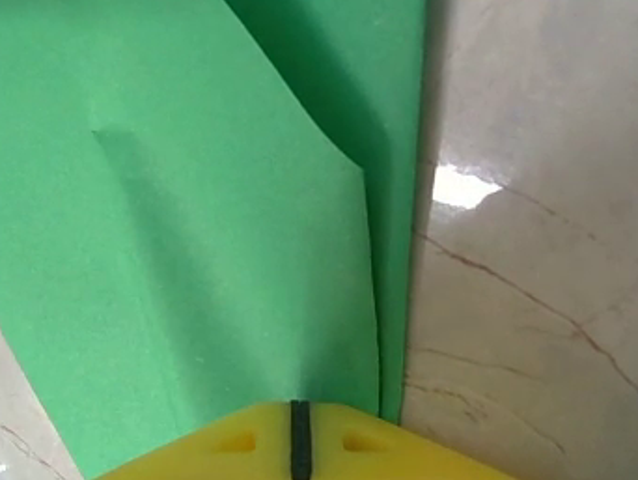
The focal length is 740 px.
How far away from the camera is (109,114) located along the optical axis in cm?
9.7

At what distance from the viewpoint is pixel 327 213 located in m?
0.08

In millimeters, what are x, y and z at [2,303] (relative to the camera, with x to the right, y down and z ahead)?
(-63, 12, 144)

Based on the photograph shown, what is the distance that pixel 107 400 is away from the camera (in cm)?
13.0

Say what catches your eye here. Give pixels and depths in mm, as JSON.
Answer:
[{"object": "green paper", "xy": [191, 92], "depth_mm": 83}]

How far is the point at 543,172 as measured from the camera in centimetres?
6.2

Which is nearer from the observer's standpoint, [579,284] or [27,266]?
[579,284]

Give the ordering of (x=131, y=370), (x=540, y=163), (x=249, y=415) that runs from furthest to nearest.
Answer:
(x=131, y=370), (x=249, y=415), (x=540, y=163)

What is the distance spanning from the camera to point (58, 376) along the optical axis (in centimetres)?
14.0

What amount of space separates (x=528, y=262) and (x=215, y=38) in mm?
40

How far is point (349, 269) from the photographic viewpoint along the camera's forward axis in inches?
3.09

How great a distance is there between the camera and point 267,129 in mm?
78

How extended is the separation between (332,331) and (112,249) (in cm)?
4.2

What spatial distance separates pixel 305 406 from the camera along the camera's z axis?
8.9 cm

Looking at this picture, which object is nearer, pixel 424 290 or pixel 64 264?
pixel 424 290

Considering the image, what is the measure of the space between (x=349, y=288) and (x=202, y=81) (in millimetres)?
28

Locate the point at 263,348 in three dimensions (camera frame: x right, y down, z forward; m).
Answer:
(-0.007, 0.013, 0.094)

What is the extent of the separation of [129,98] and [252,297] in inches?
1.17
